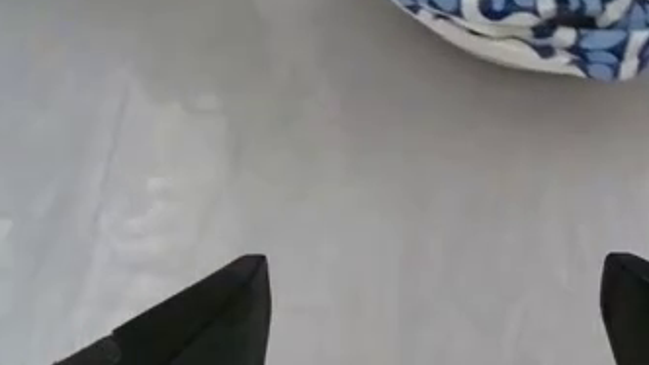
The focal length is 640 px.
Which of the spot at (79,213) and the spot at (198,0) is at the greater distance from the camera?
spot at (198,0)

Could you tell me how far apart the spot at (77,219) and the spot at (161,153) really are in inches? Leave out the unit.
1.5

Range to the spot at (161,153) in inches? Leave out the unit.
9.8

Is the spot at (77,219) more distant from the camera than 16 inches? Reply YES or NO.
NO

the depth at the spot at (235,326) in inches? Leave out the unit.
3.5

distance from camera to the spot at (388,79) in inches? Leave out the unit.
11.0

